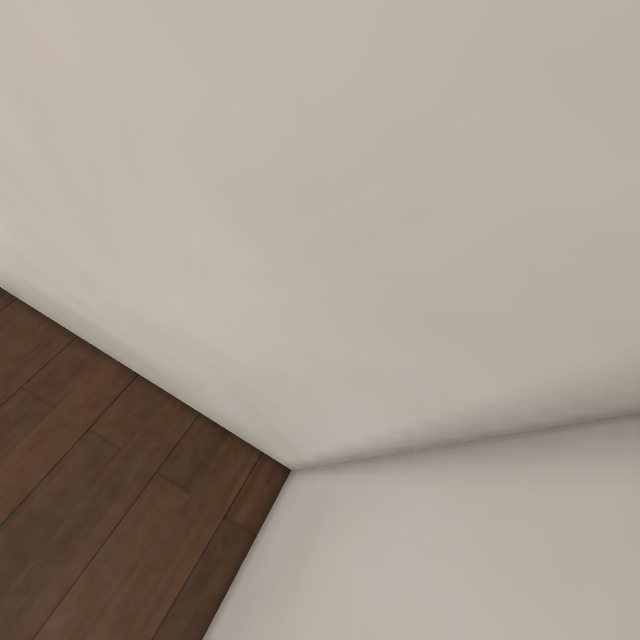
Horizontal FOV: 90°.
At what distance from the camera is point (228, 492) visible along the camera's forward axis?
96.7 centimetres

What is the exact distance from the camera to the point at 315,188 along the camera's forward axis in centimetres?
14.5

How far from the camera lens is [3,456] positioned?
0.876 m

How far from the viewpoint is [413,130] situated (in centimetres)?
10.8

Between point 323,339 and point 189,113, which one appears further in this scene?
point 323,339

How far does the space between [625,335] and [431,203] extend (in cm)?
9.4

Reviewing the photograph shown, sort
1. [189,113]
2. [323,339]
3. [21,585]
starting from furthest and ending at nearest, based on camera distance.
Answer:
[21,585] → [323,339] → [189,113]

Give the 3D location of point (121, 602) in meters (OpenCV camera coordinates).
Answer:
(-0.502, 0.714, 0.808)

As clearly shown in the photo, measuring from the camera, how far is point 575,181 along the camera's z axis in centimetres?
9.7

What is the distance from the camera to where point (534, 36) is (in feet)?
0.258

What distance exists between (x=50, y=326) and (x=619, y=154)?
1364 mm

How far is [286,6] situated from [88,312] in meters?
0.718

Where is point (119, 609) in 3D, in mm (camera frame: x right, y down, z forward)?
(-503, 726, 802)

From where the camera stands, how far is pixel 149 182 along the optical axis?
20.4 cm

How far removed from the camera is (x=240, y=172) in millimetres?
160

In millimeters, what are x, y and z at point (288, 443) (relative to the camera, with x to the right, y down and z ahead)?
(-68, 265, 685)

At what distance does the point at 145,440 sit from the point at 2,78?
99.2 cm

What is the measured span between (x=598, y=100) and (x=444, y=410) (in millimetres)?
207

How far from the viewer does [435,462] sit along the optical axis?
0.291 metres

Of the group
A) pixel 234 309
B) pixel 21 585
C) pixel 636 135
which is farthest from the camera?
pixel 21 585

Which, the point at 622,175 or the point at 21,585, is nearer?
the point at 622,175

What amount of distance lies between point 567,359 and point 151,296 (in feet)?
1.277

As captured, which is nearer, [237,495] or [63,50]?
[63,50]
